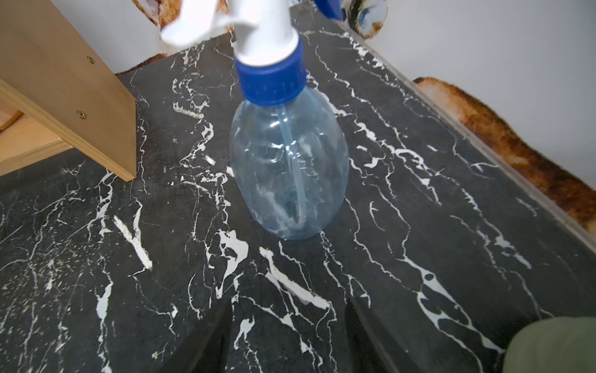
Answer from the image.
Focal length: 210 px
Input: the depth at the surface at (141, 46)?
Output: Its depth is about 38.4 centimeters.
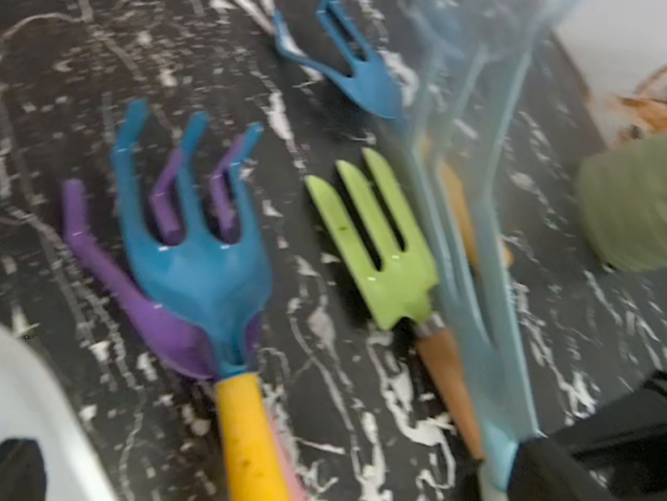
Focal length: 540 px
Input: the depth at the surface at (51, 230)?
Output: Its depth is about 20.9 centimeters.
